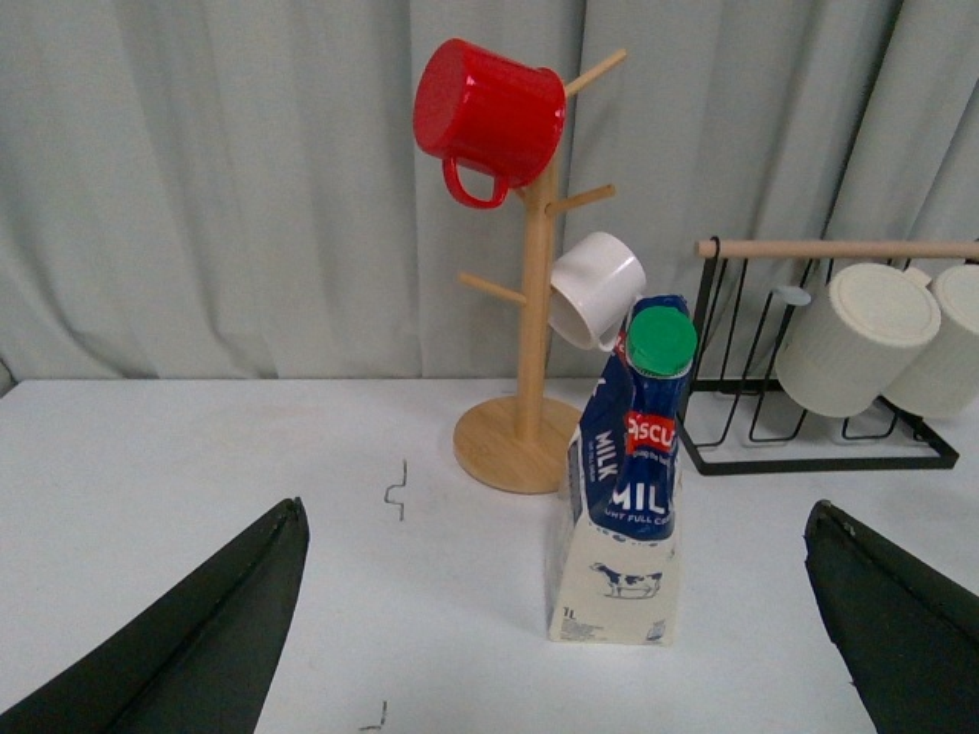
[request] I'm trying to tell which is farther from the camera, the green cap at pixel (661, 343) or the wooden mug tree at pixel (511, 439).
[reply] the wooden mug tree
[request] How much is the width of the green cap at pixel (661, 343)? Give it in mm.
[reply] 30 millimetres
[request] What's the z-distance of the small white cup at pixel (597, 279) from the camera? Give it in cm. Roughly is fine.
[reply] 45 centimetres
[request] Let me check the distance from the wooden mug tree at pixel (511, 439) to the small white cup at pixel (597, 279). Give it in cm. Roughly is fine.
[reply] 15 centimetres
